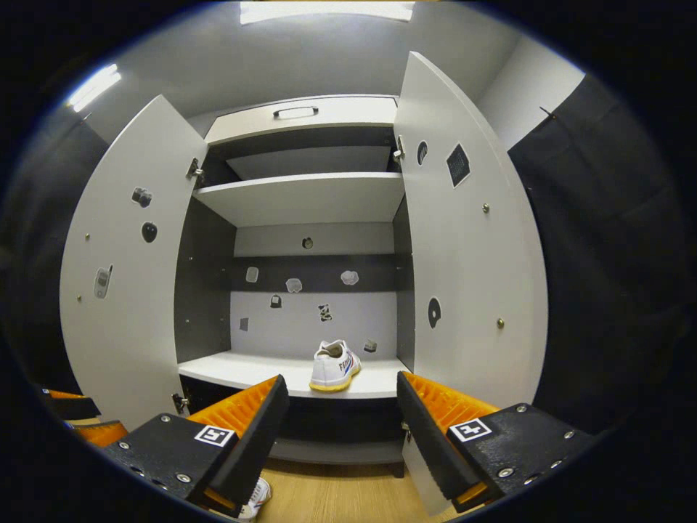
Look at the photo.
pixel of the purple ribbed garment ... purple ribbed garment not visible
shelved shoe position in the image ... (x=335, y=365)
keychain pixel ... can't see any keychain
